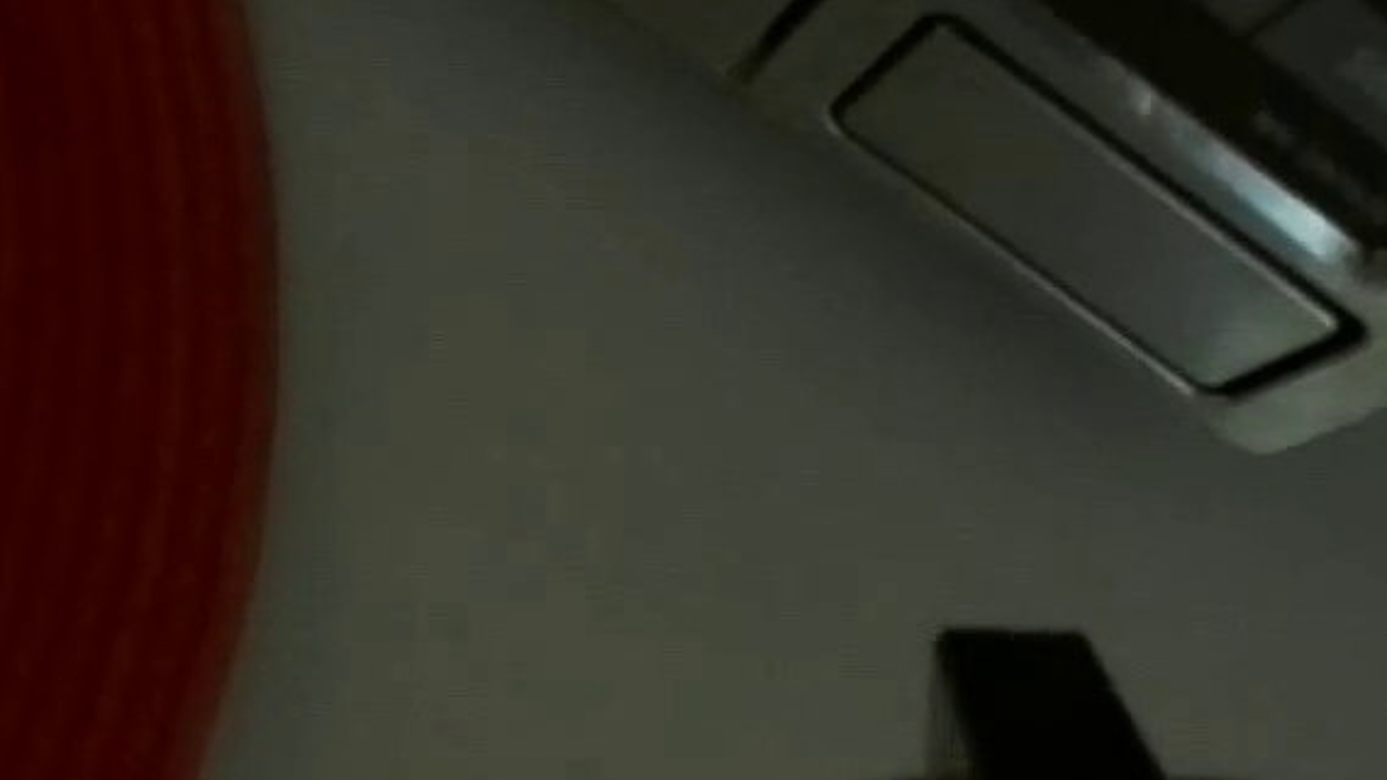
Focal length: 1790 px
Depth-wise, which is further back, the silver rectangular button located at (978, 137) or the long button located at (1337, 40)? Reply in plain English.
That's the silver rectangular button.

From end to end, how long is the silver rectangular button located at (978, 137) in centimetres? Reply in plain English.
Around 6.1 cm, longest side.

